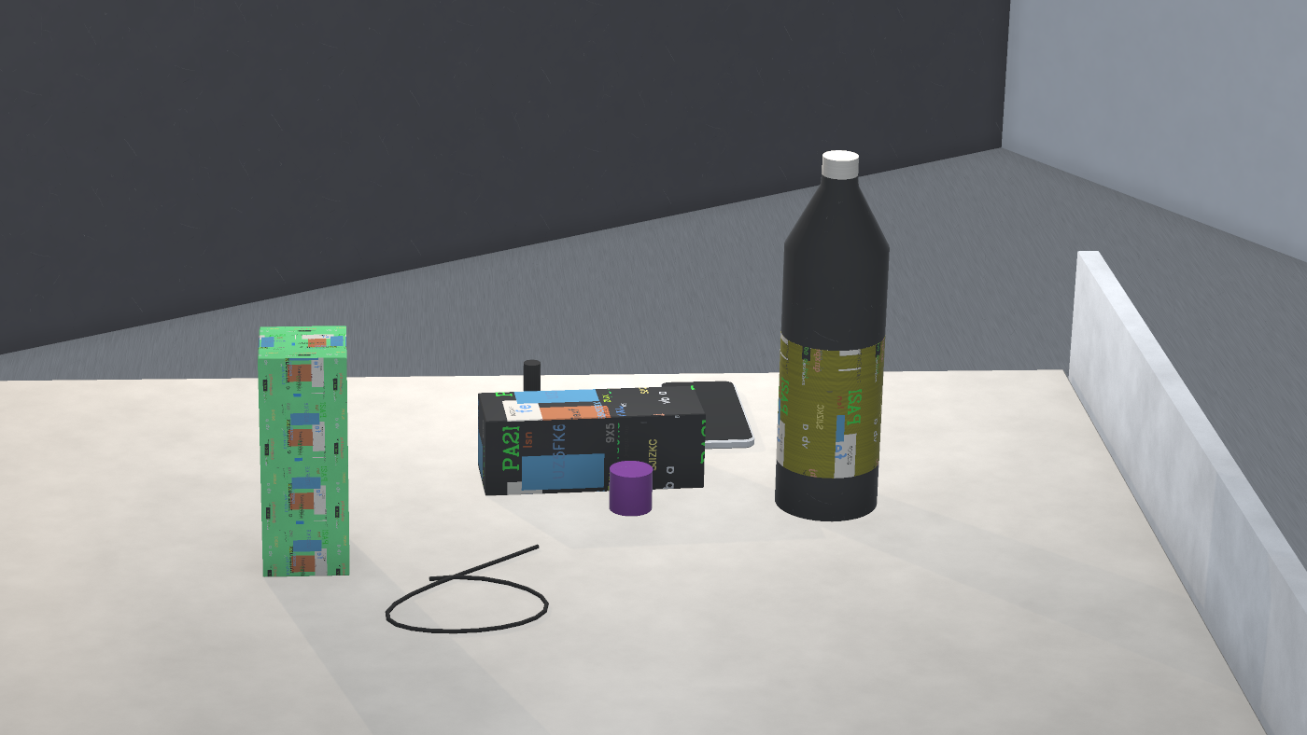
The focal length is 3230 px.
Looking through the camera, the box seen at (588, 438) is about nine feet away.
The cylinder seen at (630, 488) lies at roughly nine feet from the camera.
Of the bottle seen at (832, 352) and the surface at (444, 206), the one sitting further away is the surface at (444, 206).
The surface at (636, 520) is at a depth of nine feet.
